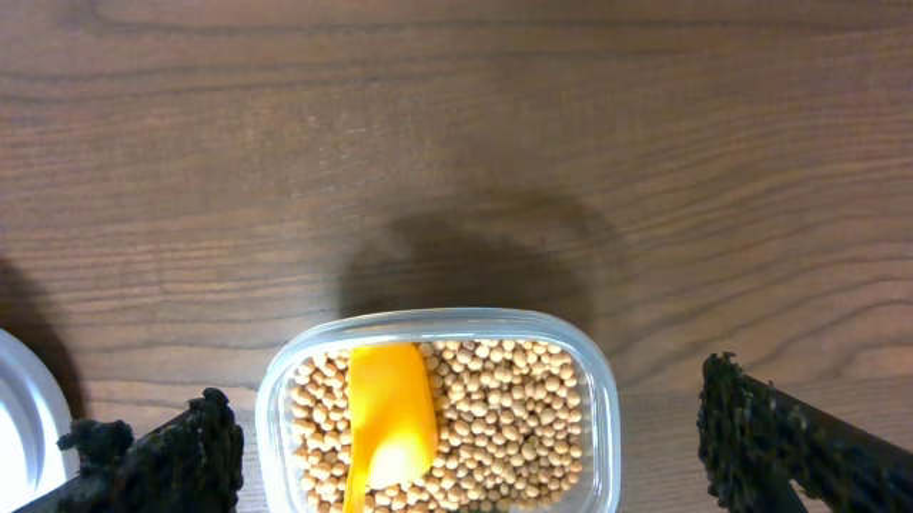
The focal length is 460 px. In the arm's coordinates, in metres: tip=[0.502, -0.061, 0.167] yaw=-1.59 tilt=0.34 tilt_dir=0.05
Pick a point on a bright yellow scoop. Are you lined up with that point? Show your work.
Bright yellow scoop: at (391, 408)
Spot straight below the gripper: (459, 313)
Offset right in the picture ≈ -0.028 m
Offset up in the picture ≈ -0.039 m
Picture right, in the arm's axes = (cos(yaw), sin(yaw)) = (cos(-1.59), sin(-1.59)) = (-0.019, -1.000)
Picture up, in the arm's axes = (-sin(yaw), cos(yaw)) = (1.000, -0.019)
Move = offset right × picture right + offset up × picture up = -0.028 × (-0.019, -1.000) + (-0.039) × (1.000, -0.019) = (-0.038, 0.029) m
Goal = tip + move = (0.502, -0.061) + (-0.038, 0.029) = (0.464, -0.032) m
Length of the move = √((-0.038)² + 0.029²) = 0.048 m
Lined up (within 0.02 m)? 0.048 ≥ 0.02, so no
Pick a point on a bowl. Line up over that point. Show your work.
Bowl: at (432, 325)
Spot straight below the gripper: (459, 313)
Offset right in the picture ≈ -0.012 m
Offset up in the picture ≈ -0.005 m
Picture right, in the arm's axes = (cos(yaw), sin(yaw)) = (cos(-1.59), sin(-1.59)) = (-0.019, -1.000)
Picture up, in the arm's axes = (-sin(yaw), cos(yaw)) = (1.000, -0.019)
Move = offset right × picture right + offset up × picture up = -0.012 × (-0.019, -1.000) + (-0.005) × (1.000, -0.019) = (-0.005, 0.012) m
Goal = tip + move = (0.502, -0.061) + (-0.005, 0.012) = (0.497, -0.049) m
Length of the move = √((-0.005)² + 0.012²) = 0.013 m
Lined up before the move (within 0.02 m)? 0.013 < 0.02, so yes
